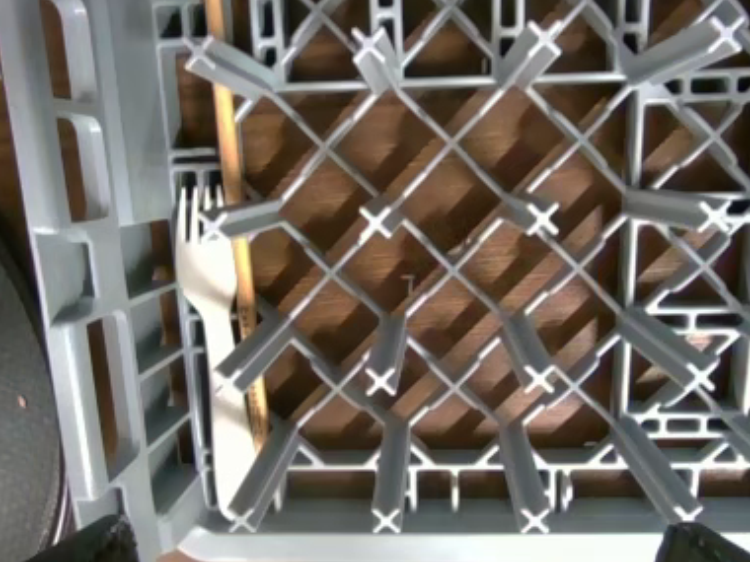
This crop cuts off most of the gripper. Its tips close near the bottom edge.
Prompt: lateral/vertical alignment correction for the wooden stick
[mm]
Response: left 77 mm; up 79 mm

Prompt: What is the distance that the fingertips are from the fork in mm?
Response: 212 mm

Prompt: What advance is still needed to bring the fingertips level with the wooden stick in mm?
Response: 217 mm

